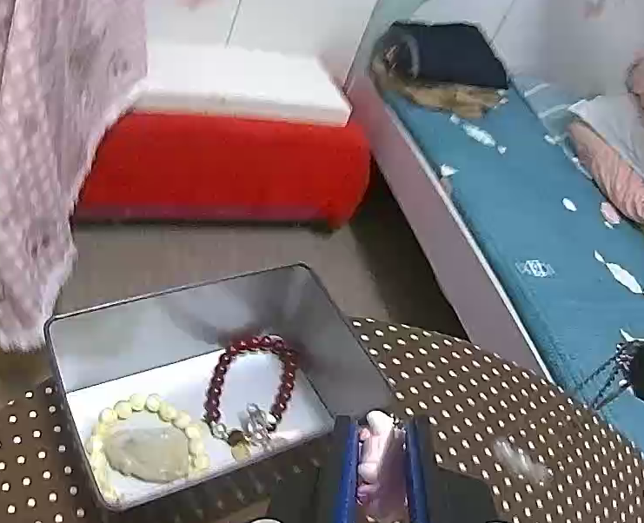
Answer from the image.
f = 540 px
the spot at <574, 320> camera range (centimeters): 91.2
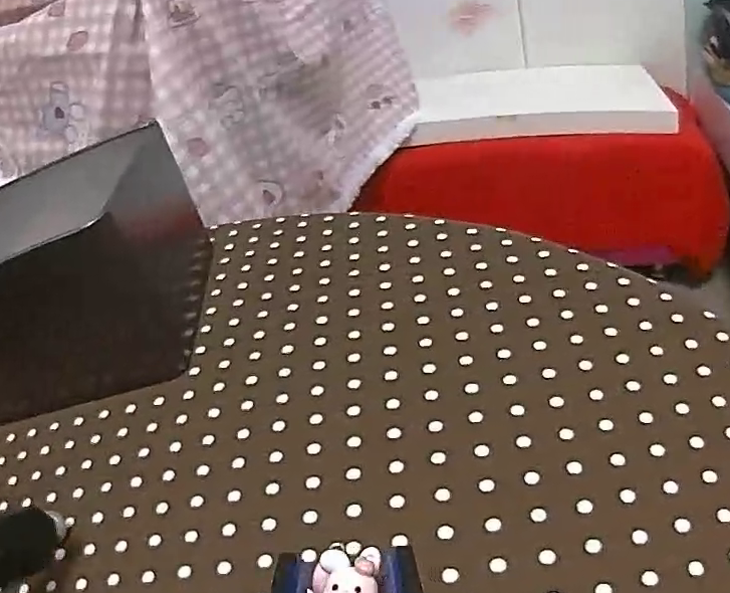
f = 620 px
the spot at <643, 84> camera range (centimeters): 116.3
